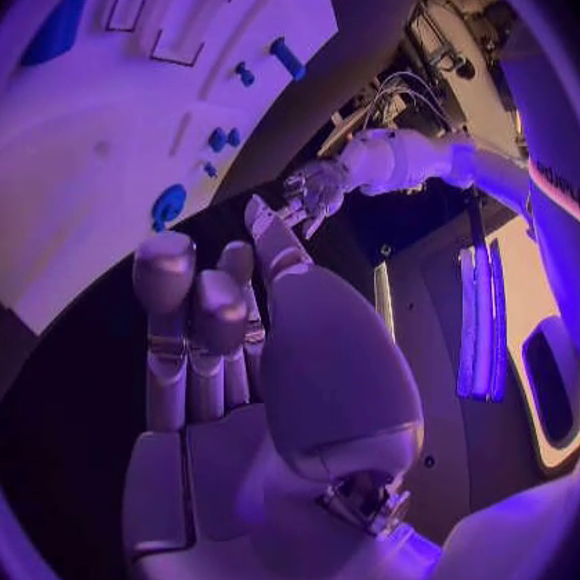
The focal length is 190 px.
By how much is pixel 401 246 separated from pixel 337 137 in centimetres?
165.5

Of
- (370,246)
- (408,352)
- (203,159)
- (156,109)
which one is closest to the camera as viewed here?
(156,109)

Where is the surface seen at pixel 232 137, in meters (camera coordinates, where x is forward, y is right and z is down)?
(0.231, -0.082, -0.180)

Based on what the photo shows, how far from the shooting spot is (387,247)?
2474mm

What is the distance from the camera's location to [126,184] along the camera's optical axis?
13.5 centimetres

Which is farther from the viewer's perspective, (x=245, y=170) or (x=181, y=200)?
(x=245, y=170)

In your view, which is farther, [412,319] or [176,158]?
[412,319]

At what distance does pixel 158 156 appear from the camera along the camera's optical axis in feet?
0.501

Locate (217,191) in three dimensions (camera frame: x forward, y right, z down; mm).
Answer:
(387, -166, -183)

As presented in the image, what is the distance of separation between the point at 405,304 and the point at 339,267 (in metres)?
1.034

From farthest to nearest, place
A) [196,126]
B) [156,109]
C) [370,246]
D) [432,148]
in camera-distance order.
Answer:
[370,246]
[432,148]
[196,126]
[156,109]

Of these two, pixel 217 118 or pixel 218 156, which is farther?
pixel 218 156

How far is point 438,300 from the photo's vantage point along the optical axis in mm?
1745

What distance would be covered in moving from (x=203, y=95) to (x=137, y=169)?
91 millimetres

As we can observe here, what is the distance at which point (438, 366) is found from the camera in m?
1.411

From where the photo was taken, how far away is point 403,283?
2.192m

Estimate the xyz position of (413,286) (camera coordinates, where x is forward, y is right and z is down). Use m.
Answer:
(2.071, 1.564, -0.037)

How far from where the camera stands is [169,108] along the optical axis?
0.117 meters

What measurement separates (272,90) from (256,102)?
31 millimetres

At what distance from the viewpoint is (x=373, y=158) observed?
0.306 m

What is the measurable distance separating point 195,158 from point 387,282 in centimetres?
264.6

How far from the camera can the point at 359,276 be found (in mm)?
2139

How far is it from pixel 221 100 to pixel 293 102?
0.209 meters
